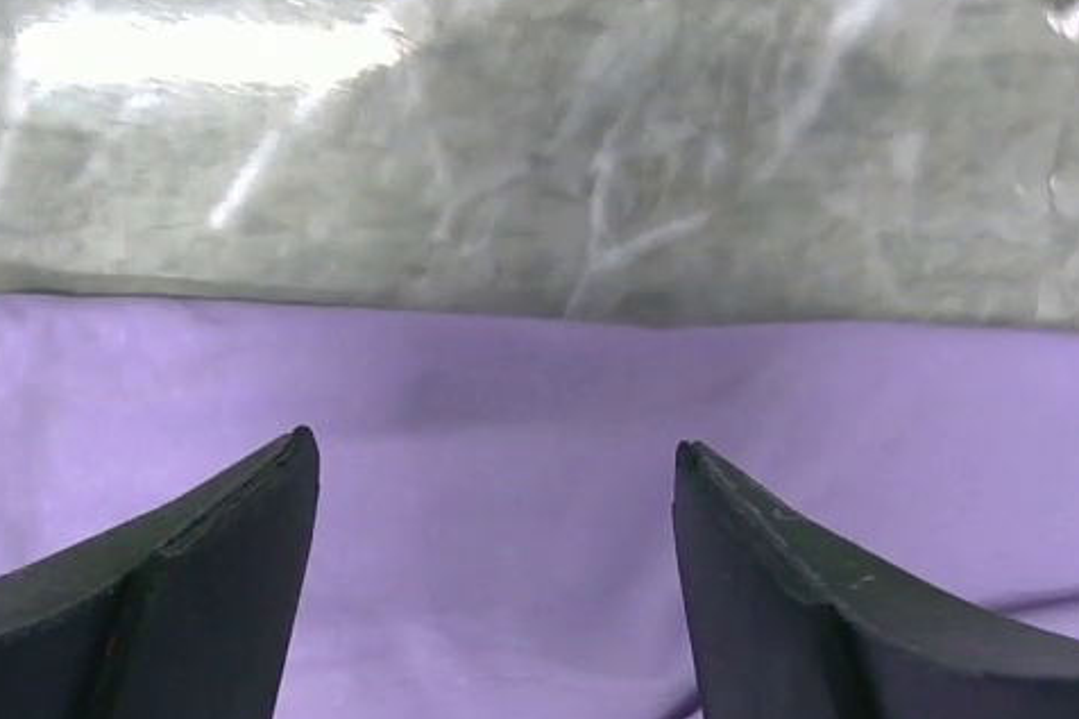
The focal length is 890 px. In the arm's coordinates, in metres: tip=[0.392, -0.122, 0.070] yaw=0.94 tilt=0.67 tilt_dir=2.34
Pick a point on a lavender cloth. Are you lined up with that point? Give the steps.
Lavender cloth: at (493, 640)
Going straight down, the gripper lands at: (470, 375)
Error right in the picture ≈ 0.006 m
Error up in the picture ≈ -0.069 m
Picture right, in the arm's axes = (cos(yaw), sin(yaw)) = (cos(0.94), sin(0.94)) = (0.590, 0.808)
Picture up, in the arm's axes = (-sin(yaw), cos(yaw)) = (-0.808, 0.590)
Move = error right * picture right + error up * picture up = 0.006 * (0.590, 0.808) + (-0.069) * (-0.808, 0.590) = (0.059, -0.036) m
Goal = tip + move = (0.392, -0.122) + (0.059, -0.036) = (0.451, -0.158) m
Distance to move = sqrt(0.059^2 + (-0.036)^2) = 0.069 m
Lined up (within 0.02 m)? 0.069 >= 0.02, so no
